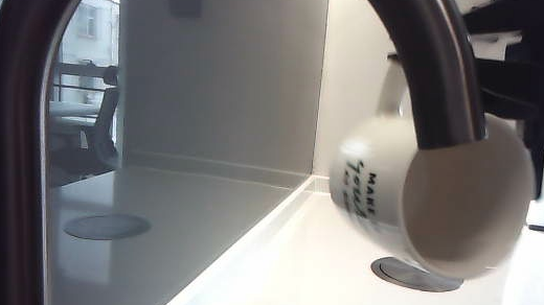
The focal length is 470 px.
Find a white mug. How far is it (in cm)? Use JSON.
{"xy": [446, 209], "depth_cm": 28.6}
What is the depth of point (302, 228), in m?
1.091
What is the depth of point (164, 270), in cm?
54.9
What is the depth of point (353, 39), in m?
1.300
